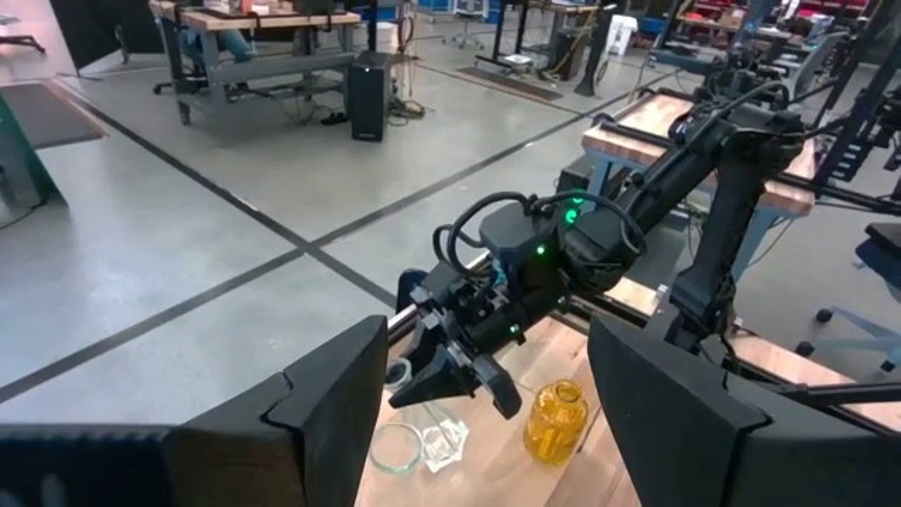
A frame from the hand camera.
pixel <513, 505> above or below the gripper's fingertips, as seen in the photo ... below
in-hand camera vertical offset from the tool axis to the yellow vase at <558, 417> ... down by 27.7 centimeters
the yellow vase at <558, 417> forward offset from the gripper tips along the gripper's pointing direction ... 30.9 centimeters
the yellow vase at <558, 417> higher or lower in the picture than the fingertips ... lower
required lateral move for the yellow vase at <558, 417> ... right
